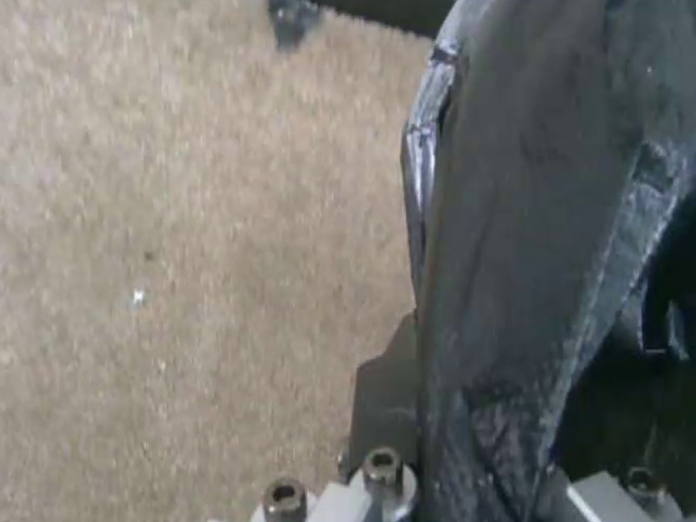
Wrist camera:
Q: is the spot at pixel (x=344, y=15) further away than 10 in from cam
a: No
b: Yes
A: b
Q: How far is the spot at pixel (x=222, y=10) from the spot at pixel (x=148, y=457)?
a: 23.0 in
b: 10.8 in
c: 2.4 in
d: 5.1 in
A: b
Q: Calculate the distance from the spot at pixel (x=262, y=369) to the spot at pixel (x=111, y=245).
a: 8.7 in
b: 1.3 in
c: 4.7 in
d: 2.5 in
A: c
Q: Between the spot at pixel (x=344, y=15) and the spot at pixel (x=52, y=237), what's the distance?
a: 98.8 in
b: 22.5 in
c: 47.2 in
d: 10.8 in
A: d
